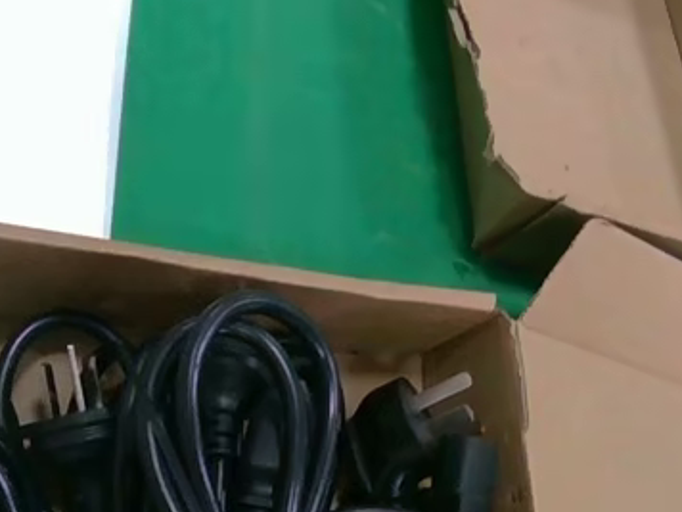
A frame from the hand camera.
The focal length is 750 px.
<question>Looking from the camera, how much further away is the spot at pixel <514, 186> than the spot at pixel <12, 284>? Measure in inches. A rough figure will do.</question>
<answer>4 inches</answer>
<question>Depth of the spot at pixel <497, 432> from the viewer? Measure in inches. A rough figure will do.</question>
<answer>11 inches</answer>
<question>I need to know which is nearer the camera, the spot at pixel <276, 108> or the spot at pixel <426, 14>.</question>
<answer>the spot at pixel <276, 108></answer>
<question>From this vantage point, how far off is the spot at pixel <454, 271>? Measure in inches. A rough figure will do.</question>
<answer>14 inches</answer>
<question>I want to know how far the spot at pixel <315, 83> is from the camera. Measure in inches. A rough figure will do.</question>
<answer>14 inches</answer>
